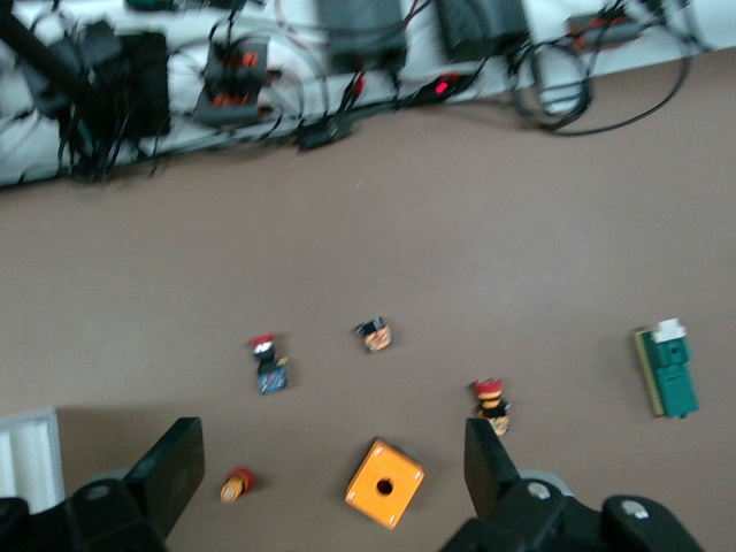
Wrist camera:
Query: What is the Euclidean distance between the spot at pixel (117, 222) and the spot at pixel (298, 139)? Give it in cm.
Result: 29.7
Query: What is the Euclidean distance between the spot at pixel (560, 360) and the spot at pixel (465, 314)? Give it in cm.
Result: 15.3
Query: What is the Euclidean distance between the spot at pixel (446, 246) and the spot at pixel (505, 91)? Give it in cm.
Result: 26.0
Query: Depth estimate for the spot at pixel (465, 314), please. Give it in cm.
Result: 64.9
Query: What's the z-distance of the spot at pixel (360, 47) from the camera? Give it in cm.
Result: 63.4
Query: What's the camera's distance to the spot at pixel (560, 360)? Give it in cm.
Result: 64.2
